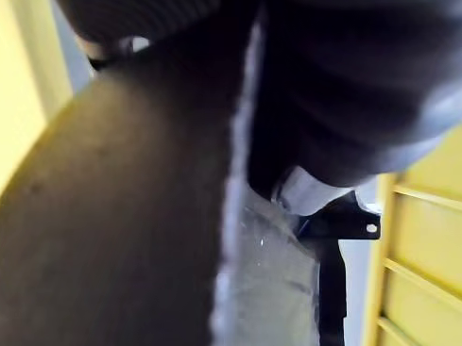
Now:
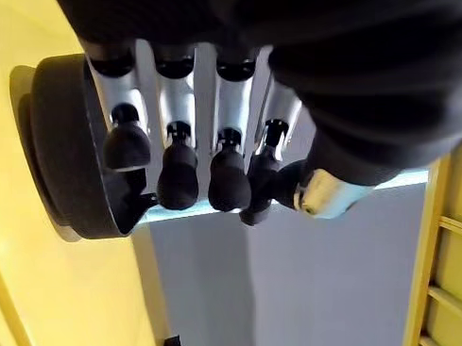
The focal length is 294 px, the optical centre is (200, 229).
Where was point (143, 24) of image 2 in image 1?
on the gripper
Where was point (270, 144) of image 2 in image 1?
moved
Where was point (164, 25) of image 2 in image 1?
on the gripper
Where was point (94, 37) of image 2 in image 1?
on the gripper
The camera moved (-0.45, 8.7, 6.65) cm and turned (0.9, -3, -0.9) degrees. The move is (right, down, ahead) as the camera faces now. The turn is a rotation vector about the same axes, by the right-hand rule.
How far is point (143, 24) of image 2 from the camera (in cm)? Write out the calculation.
Match in image 1: it moves with the camera, so can't triangulate
Depth by eye ≈ 6.6 cm
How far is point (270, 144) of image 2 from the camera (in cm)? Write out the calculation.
Match in image 1: it moved, so can't triangulate
Depth by eye ≈ 13.6 cm
